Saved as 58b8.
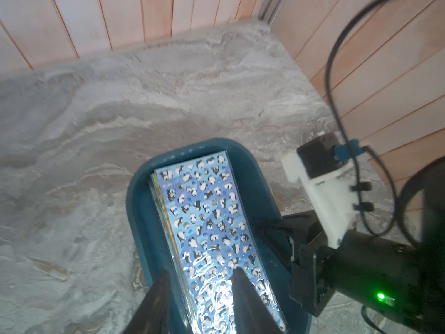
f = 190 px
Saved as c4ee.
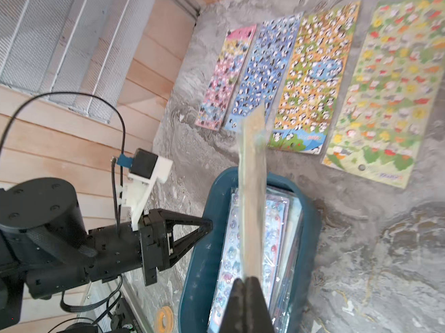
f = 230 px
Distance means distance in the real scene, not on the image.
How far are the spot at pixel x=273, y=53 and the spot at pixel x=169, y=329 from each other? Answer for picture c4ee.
About 0.529 metres.
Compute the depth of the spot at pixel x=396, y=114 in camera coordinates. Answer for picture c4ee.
About 0.242 metres.
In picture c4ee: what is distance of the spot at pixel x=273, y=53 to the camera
About 0.414 metres.
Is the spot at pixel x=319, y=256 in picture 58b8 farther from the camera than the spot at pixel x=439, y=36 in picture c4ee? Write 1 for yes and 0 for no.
0
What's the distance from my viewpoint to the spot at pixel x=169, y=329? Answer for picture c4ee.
About 0.455 metres.
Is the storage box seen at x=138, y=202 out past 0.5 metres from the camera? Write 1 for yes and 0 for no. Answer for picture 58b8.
0
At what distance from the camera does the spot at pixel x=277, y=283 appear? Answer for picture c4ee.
About 0.276 metres.
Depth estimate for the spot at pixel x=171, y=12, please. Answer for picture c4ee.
About 0.660 metres.
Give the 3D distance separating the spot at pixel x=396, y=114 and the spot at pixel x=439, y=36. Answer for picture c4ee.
About 0.091 metres.
